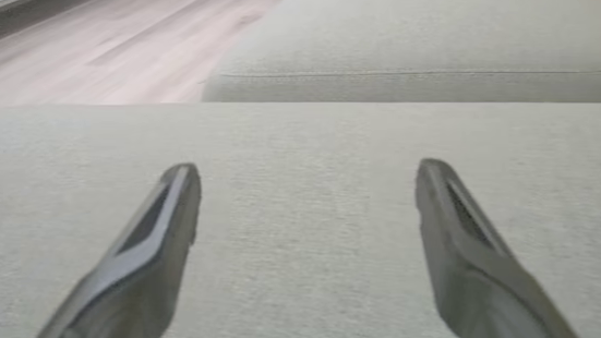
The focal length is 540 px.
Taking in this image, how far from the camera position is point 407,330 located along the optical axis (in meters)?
0.234

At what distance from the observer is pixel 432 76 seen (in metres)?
0.595

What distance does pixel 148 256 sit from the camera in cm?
9.4

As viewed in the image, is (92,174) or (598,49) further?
(598,49)

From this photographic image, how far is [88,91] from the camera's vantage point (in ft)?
5.467

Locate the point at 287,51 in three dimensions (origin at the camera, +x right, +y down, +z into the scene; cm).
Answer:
(-1.7, -14.9, 67.6)

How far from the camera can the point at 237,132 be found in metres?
0.428

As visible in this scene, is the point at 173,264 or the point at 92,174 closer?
the point at 173,264

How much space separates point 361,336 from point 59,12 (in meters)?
3.037

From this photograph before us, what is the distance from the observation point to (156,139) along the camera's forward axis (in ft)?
1.435

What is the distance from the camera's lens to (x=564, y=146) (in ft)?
1.109

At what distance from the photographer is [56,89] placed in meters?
1.726

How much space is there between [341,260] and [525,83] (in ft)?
1.271

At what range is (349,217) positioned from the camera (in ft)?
0.997

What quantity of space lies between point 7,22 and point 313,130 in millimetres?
2939

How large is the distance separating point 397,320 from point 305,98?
43.3cm

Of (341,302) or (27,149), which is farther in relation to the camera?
(27,149)

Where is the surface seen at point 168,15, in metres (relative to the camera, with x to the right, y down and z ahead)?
(-0.597, -0.694, 2.397)

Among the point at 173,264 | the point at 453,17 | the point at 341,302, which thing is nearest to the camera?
the point at 173,264

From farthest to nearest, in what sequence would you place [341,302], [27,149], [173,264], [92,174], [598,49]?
[598,49]
[27,149]
[92,174]
[341,302]
[173,264]

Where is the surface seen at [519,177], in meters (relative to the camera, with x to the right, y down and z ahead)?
(0.127, 0.005, 0.313)

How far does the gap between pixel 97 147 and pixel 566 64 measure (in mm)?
474

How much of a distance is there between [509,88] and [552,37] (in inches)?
3.32
